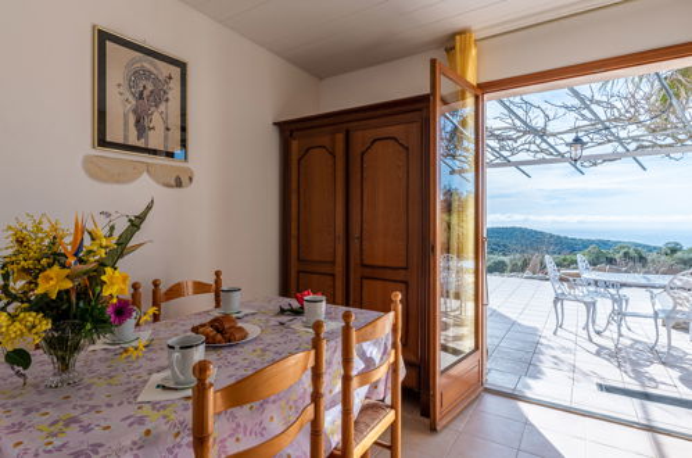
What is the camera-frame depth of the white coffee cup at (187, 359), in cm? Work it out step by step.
Edges: (186, 334), (186, 387)
True size parallel to the image plane: about 14.6 cm
Size in pixels = 387 - 334 = 53 px
Focal length: about 370 px
Distance from the camera = focal length * true size / size in pixels = 370 * 14.6 / 53 = 101.9 cm
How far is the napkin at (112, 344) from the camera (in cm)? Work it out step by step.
Edges: (88, 348), (151, 335)
True size parallel to the image plane: about 23.4 cm
Size in pixels = sqrt((151 - 88)^2 + (348 - 335)^2) = 64 px
Distance from the camera = focal length * true size / size in pixels = 370 * 23.4 / 64 = 135.3 cm
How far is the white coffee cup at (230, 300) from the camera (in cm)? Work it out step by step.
Edges: (230, 286), (230, 314)
True size parallel to the image plane: about 13.5 cm
Size in pixels = 314 - 286 = 28 px
Distance from the camera = focal length * true size / size in pixels = 370 * 13.5 / 28 = 178.4 cm
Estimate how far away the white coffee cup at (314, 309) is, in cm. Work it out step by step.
Edges: (311, 295), (311, 326)
True size parallel to the image plane: about 13.8 cm
Size in pixels = 326 - 295 = 31 px
Distance from the camera = focal length * true size / size in pixels = 370 * 13.8 / 31 = 164.7 cm
